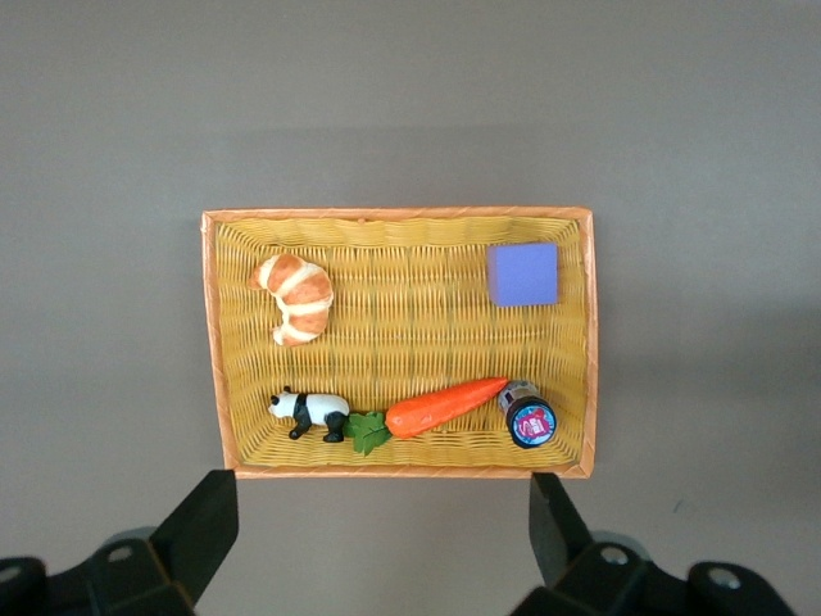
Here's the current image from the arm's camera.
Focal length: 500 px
Measure how far the basket at (417, 327) is from the gripper's fingertips. Measure in centimetres. Tell me briefly.
I estimate 41.0cm.

